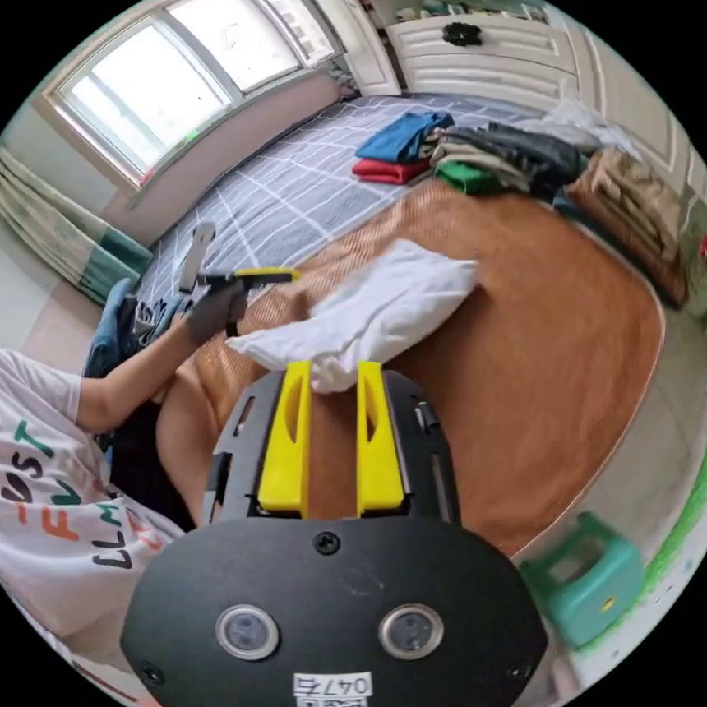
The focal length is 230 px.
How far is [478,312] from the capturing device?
302mm

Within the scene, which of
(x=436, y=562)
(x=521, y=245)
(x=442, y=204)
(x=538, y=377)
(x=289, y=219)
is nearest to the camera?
(x=436, y=562)

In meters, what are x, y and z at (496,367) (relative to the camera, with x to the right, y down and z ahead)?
(0.184, 0.015, 0.264)

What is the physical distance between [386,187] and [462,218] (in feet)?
0.755

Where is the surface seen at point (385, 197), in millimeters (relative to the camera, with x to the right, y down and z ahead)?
(77, -371, 479)

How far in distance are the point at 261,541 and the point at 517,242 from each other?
1.591ft

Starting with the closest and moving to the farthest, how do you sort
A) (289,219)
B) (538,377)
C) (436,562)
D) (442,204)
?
(436,562)
(538,377)
(442,204)
(289,219)

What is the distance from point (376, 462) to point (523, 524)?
272mm

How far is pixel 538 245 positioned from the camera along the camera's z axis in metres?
0.306

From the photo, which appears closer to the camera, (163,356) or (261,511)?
(261,511)

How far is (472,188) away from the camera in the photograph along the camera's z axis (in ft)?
1.231

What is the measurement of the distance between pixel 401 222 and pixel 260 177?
87.8 cm

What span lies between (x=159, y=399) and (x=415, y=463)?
0.441 m

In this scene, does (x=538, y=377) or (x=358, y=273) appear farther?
(x=358, y=273)

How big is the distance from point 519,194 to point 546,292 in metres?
0.269

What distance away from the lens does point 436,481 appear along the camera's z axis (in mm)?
62

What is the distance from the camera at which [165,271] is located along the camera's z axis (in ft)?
2.693

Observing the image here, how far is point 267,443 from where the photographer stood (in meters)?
0.072

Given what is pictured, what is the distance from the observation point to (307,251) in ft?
1.576

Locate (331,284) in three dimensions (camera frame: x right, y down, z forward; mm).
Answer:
(-39, -127, 411)

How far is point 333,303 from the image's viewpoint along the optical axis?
0.373 m

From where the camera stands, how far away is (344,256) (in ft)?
1.418
